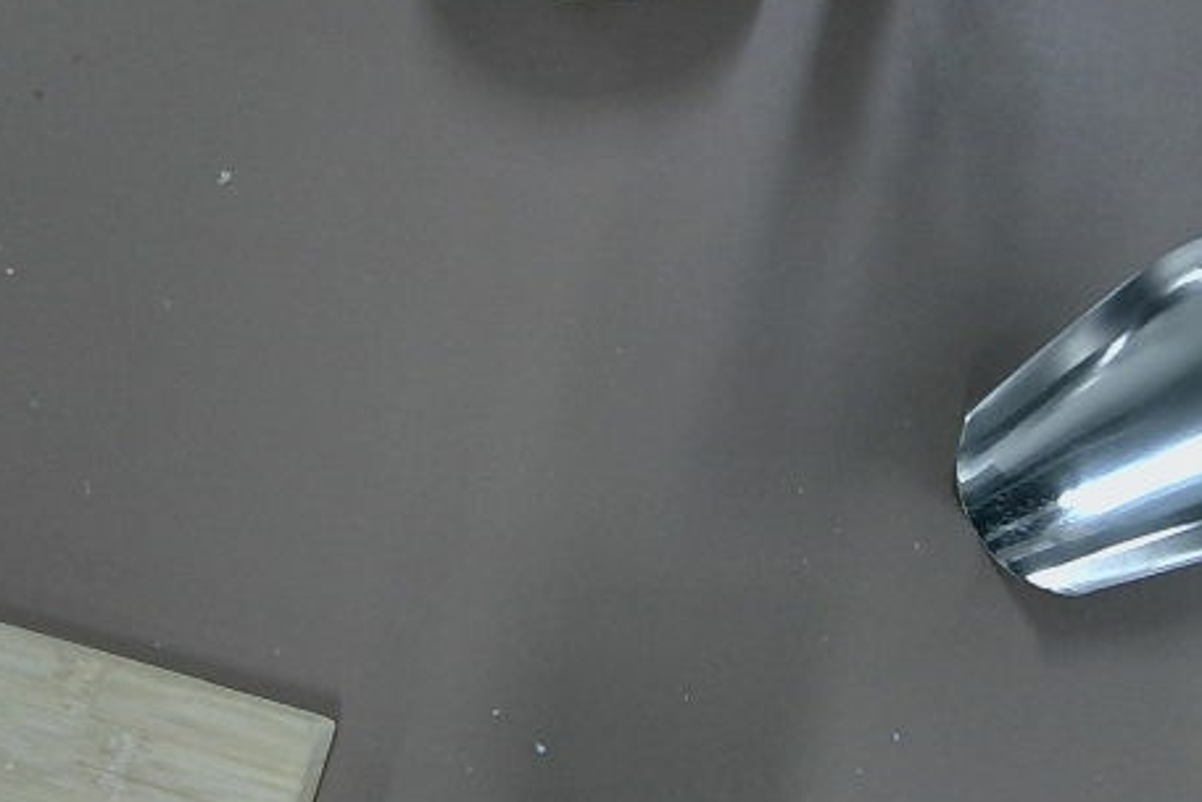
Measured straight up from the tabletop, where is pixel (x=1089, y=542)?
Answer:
1.5cm
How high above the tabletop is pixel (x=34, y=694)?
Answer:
1.7cm
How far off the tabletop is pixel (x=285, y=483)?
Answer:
0.0cm
